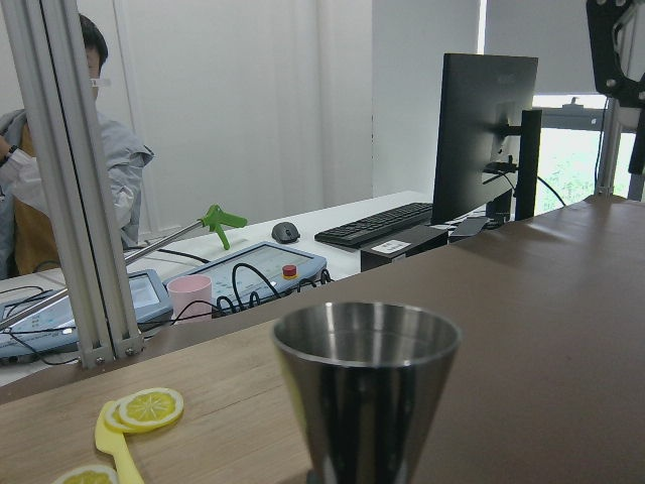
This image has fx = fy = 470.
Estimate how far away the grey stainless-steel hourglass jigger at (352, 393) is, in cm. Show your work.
Real span ~ 3.6 cm
Edges: (290, 393), (440, 393)
Apparent span = 440 - 290 = 150 px
Distance from the camera = focal length * real span / apparent span = 470 * 3.6 / 150 = 11.3 cm
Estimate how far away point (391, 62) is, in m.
2.333
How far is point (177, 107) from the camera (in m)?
2.451
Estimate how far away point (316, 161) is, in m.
2.687
